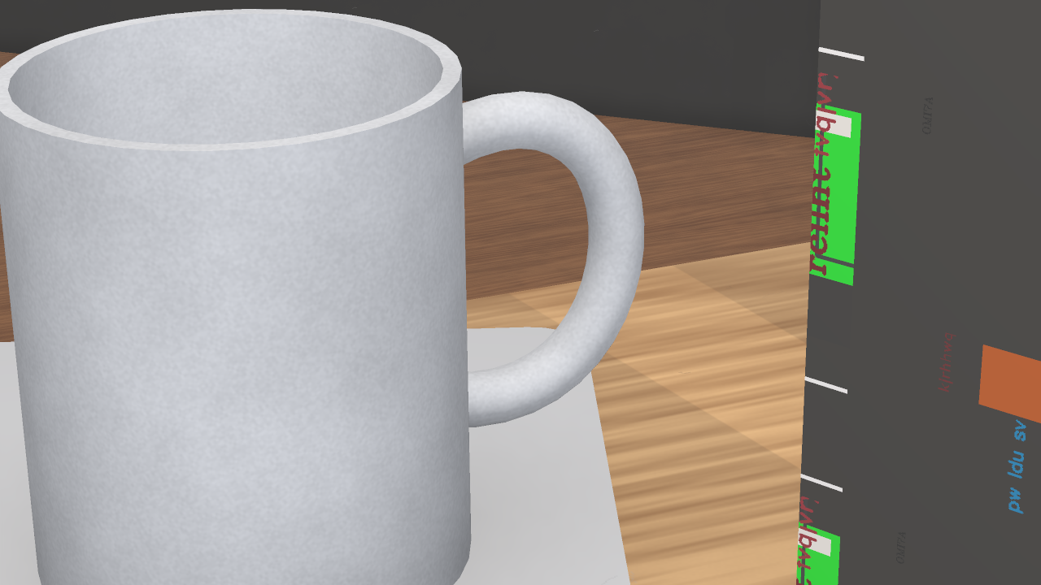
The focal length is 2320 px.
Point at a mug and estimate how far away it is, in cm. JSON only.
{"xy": [271, 295], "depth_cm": 35.1}
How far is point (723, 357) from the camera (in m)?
0.483
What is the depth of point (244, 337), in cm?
35.3
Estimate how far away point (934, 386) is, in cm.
27.2
